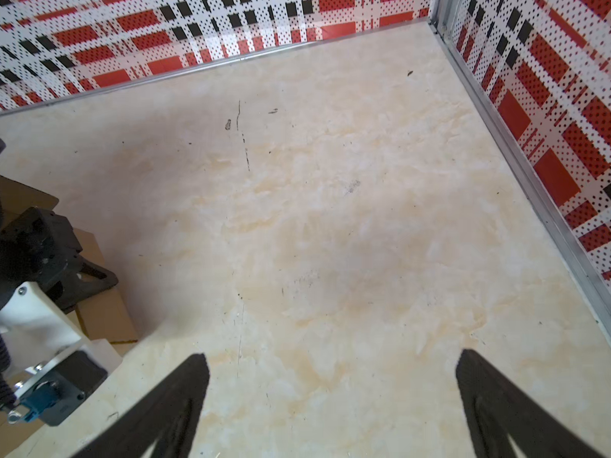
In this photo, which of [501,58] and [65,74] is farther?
[65,74]

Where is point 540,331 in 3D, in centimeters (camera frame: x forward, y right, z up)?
(23.1, 22.9, -9.4)

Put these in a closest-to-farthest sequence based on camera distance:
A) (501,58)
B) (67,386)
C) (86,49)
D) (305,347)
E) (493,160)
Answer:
(67,386) < (305,347) < (493,160) < (501,58) < (86,49)

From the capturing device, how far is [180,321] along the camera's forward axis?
1.016 ft

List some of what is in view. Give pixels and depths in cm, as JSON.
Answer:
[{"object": "cardboard", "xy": [104, 317], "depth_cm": 28.1}]

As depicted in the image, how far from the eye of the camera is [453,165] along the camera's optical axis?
0.319 meters

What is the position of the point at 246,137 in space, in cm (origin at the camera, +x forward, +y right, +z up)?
(40.8, -8.8, 13.3)

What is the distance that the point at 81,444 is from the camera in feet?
0.918

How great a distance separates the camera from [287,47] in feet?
1.688

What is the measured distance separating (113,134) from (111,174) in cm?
8.4

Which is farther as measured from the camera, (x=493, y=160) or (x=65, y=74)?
(x=65, y=74)

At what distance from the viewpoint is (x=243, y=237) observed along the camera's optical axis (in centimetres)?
33.7

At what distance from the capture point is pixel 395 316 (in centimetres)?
26.4

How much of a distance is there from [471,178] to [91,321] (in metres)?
0.437

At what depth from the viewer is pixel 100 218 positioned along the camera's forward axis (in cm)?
39.4

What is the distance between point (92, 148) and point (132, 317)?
302 millimetres

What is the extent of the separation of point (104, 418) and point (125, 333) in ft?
0.256

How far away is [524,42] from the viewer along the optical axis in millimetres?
319
